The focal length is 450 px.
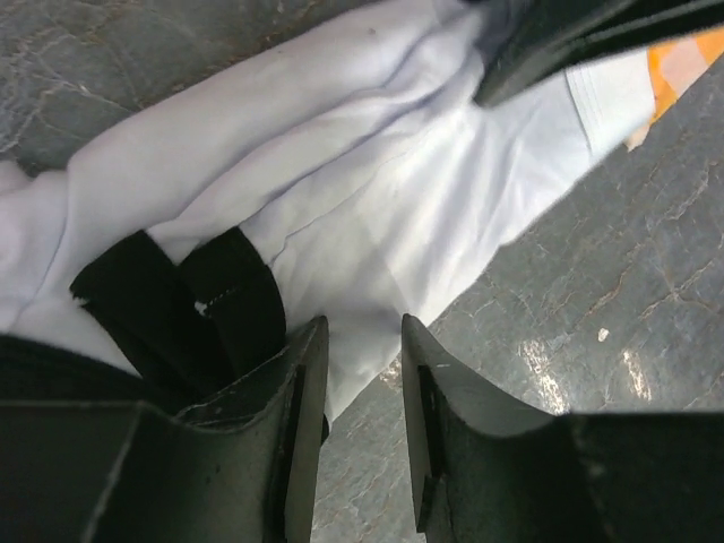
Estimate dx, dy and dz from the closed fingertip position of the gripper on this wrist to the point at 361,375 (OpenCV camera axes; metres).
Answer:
(-0.001, 0.017, 0.006)

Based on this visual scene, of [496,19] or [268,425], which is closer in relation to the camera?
[268,425]

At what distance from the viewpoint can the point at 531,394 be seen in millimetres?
200

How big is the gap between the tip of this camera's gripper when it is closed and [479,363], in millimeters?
63

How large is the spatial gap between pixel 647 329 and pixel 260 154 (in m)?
0.21

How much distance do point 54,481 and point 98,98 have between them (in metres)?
0.12

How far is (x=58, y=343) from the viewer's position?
114 mm

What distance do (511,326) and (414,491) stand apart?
0.10 meters

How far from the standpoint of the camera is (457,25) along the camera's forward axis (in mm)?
142

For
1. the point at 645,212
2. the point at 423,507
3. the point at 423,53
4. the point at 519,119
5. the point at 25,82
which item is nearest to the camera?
the point at 423,507

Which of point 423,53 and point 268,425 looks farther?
point 423,53

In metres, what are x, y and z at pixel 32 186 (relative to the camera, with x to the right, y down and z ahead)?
(-0.085, -0.022, 0.111)

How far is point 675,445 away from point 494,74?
131 millimetres

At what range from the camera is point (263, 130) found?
0.404ft

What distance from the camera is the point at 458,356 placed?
0.594 feet

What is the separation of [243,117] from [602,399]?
21.0cm

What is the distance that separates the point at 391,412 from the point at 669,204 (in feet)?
0.59

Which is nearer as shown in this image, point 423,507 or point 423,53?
point 423,507

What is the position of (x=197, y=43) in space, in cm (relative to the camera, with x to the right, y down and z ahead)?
(-5.0, -6.8, 12.9)

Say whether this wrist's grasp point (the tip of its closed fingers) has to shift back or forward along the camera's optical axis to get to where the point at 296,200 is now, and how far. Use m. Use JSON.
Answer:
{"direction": "back", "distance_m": 0.021}

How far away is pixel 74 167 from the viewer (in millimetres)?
110

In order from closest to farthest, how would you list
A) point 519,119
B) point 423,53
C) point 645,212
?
point 423,53
point 519,119
point 645,212

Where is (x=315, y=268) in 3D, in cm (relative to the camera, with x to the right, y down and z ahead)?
(-1.7, -0.2, 14.0)

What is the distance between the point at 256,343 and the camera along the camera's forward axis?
5.12 inches

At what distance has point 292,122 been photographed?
0.13 metres

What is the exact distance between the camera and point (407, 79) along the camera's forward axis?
13.6 centimetres

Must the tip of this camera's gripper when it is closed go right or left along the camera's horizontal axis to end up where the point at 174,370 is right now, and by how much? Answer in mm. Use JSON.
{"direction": "left", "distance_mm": 52}
